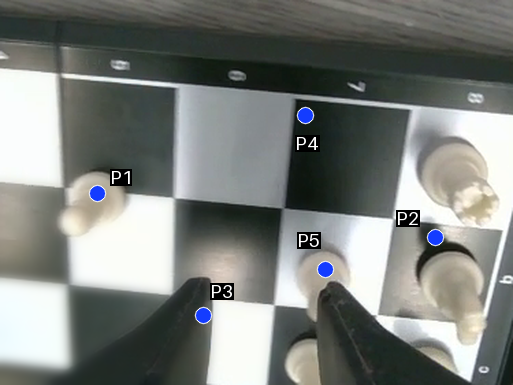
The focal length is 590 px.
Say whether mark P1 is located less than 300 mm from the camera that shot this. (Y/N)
Y

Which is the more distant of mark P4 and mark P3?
mark P4

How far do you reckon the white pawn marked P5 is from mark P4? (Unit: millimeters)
around 45 mm

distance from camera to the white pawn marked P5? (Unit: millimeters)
around 172 mm

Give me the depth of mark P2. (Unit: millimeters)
around 169 mm

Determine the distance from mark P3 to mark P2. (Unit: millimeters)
around 78 mm

